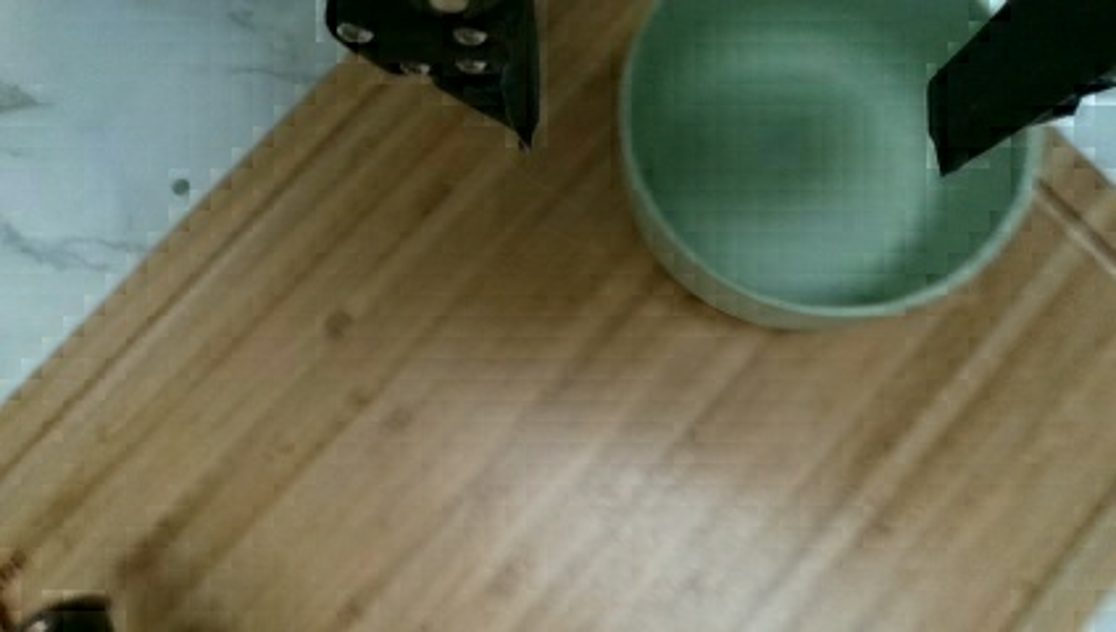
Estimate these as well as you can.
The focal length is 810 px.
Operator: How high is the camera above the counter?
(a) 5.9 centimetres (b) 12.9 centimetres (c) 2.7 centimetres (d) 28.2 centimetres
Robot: d
